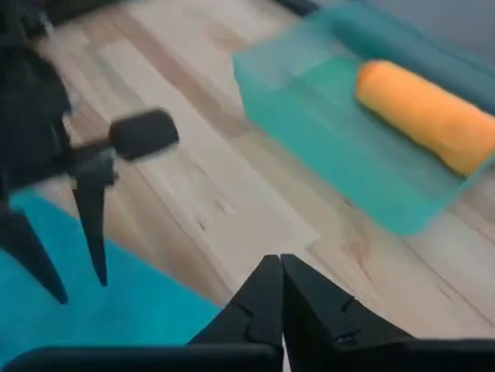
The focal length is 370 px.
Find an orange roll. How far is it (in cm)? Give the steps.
Position in the image: (444, 123)
Endpoints: (358, 80), (492, 153)
Apparent size = √((492 − 358)² + (153 − 80)²) = 153 px
True size ≈ 15.7 cm
Depth = focal length × true size / apparent size = 370 × 15.7 / 153 = 38.0 cm
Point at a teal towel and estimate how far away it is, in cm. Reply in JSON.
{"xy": [5, 319], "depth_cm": 30.2}
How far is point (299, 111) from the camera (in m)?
0.334
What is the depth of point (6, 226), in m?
0.218
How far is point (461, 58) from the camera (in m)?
0.366
